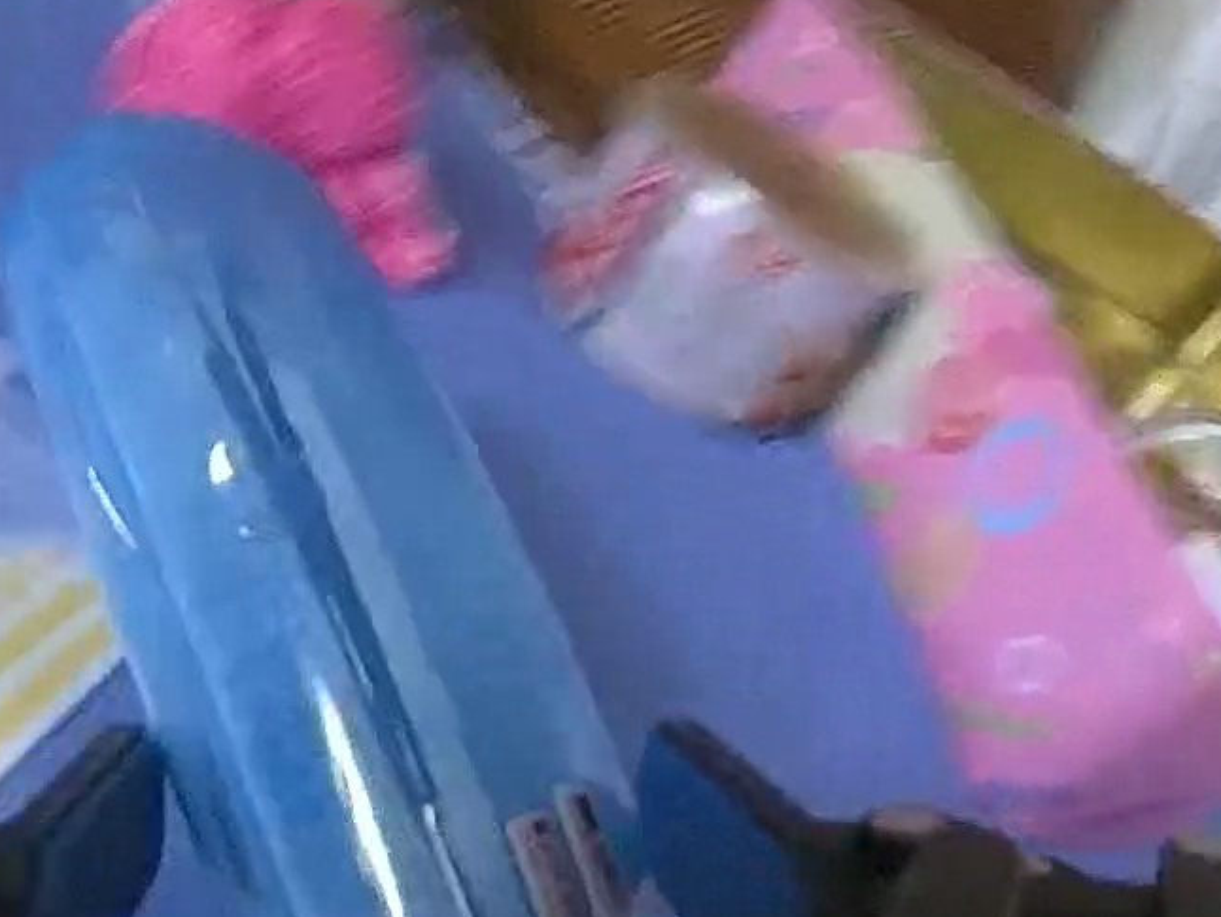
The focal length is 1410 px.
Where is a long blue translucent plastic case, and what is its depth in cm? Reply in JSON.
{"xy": [333, 624], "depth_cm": 14.9}
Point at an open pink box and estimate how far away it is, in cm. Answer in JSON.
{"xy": [1146, 530], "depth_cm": 26.3}
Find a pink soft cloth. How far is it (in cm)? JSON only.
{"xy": [295, 76], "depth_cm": 28.1}
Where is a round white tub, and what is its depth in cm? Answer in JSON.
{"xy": [711, 284], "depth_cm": 31.9}
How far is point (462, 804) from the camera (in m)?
0.14
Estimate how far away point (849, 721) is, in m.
0.28
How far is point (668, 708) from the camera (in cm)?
25.4
